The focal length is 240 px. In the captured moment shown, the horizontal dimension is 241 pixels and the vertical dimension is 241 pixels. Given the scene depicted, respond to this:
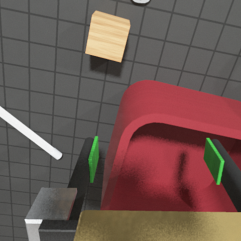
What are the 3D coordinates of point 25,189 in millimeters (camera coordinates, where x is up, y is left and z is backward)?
(-83, 115, -298)

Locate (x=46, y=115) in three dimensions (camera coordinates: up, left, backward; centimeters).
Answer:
(0.5, 7.5, -24.7)

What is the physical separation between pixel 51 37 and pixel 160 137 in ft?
0.468

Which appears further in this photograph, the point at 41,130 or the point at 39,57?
the point at 41,130

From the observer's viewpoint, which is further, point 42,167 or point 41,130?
point 42,167

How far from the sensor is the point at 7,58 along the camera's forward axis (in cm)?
21.8

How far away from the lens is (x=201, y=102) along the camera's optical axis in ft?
0.684

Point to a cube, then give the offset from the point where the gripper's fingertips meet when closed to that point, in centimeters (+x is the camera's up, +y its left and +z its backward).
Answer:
[107,36], offset (8.3, 3.3, -0.1)

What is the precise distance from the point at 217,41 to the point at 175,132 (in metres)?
0.096

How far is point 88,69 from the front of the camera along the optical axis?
223mm

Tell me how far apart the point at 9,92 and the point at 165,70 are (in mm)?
149

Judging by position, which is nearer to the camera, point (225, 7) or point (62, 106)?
point (225, 7)

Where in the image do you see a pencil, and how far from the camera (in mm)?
(13, 121), 242 mm

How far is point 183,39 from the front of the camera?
0.684ft

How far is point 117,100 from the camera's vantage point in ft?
0.781

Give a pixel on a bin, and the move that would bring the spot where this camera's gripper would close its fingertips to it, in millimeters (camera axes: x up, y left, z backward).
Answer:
(177,152), offset (-15, -41, -87)

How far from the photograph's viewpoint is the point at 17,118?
249 mm

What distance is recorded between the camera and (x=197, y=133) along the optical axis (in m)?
0.253

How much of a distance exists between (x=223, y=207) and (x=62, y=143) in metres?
0.186

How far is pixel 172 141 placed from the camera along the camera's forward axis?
0.849 feet
